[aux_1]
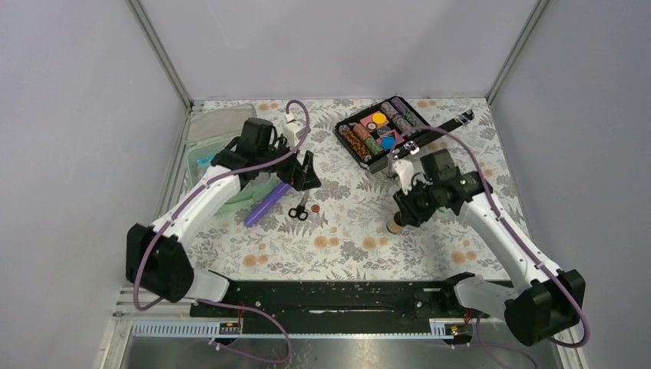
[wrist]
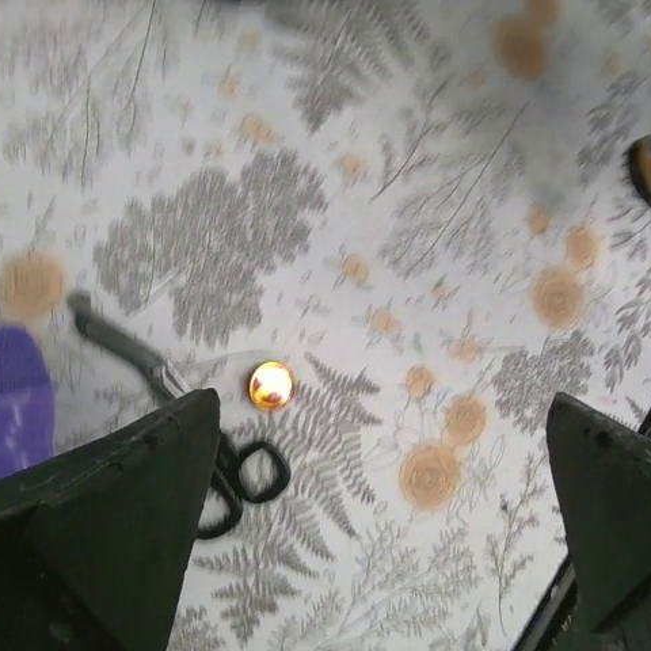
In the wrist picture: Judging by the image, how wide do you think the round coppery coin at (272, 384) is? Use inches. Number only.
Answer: 0.9
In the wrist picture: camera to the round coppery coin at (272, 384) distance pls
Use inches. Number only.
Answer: 12.5
